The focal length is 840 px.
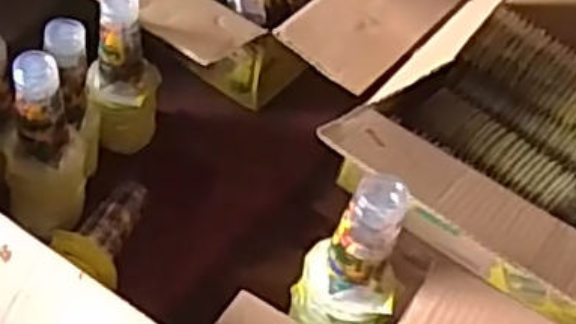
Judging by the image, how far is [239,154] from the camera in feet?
3.206

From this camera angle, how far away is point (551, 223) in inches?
31.96

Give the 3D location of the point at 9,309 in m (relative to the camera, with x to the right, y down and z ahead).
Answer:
(-0.216, 0.115, 0.631)

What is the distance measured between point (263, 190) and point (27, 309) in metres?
0.360

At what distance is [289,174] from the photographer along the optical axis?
3.118 ft

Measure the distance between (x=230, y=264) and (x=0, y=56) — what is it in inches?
12.31

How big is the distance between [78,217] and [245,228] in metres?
0.177

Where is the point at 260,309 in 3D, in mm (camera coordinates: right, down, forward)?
(-24, 122, 706)

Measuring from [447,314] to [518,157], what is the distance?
286 mm

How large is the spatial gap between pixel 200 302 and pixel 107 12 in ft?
0.995

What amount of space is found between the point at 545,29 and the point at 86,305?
61.4cm

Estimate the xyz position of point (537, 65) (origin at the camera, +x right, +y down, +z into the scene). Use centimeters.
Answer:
(26.0, -10.3, 95.8)

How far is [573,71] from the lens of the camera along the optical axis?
0.953 meters

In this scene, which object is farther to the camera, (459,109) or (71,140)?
(459,109)

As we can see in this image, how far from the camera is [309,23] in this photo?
3.127ft

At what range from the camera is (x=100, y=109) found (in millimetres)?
896

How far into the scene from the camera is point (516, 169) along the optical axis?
94.9cm

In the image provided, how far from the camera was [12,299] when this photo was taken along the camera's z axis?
24.88 inches

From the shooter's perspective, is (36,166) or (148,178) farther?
(148,178)

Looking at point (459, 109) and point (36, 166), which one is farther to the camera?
point (459, 109)

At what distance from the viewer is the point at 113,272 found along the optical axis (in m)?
0.807
